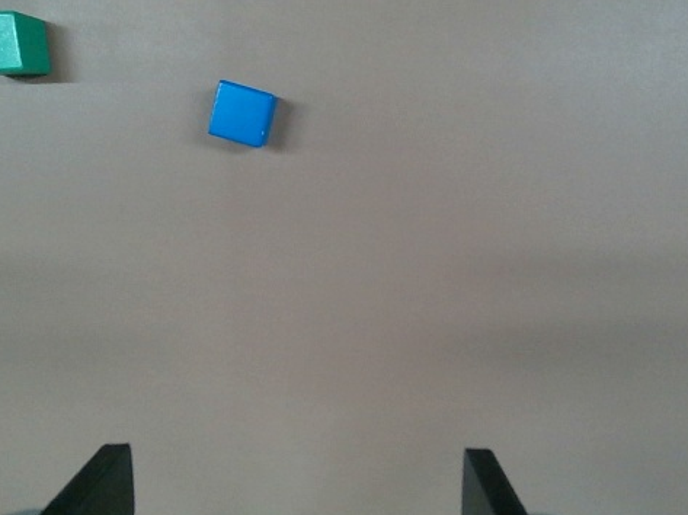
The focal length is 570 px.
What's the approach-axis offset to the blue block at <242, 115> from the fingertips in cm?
36.2 cm more.
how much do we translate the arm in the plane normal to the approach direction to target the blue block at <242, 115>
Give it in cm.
Jog 7.5 cm to the left and 14.6 cm up.
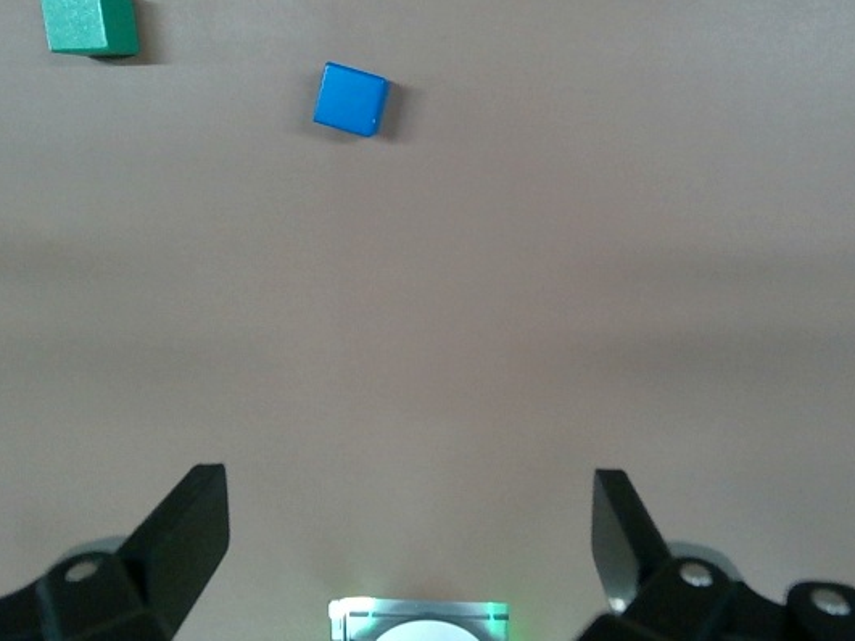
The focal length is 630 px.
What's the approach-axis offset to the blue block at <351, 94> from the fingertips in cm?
36.2 cm more.
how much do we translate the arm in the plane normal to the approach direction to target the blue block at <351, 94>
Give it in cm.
Jog 7.2 cm to the left and 15.1 cm up.
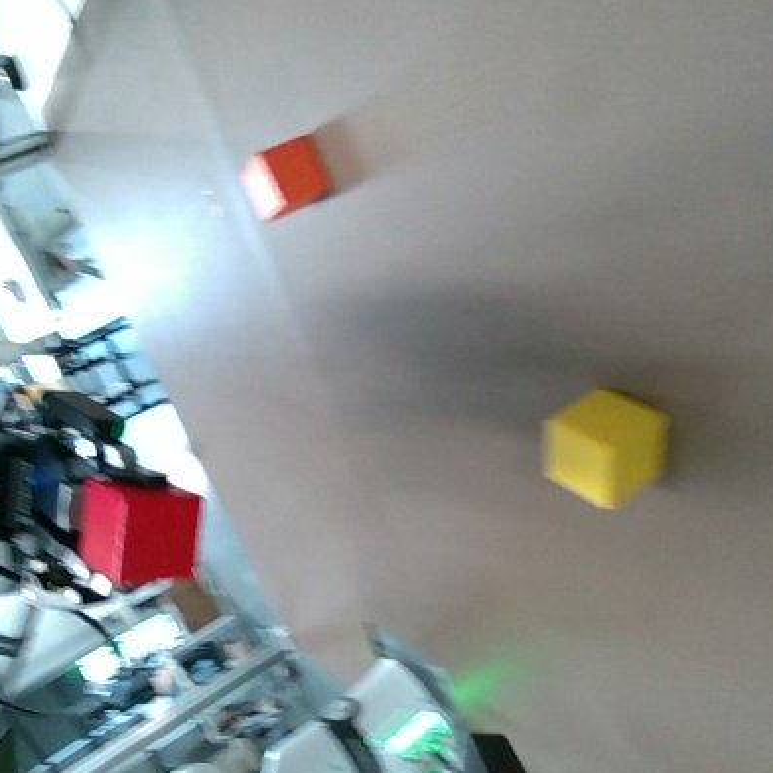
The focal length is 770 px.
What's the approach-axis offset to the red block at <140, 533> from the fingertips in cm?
23.8 cm more.
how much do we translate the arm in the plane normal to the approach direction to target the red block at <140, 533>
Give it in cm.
Jog 7.0 cm to the left and 0.0 cm up.
